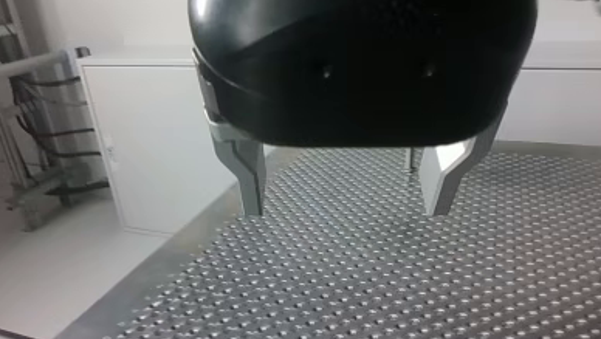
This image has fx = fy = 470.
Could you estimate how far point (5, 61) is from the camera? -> 197.3cm.
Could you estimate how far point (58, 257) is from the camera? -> 187.4cm.
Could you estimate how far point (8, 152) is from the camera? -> 206.5cm.
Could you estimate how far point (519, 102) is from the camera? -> 120.4cm.
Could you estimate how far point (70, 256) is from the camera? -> 188.0cm.
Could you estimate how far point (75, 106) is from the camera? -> 204.5cm.
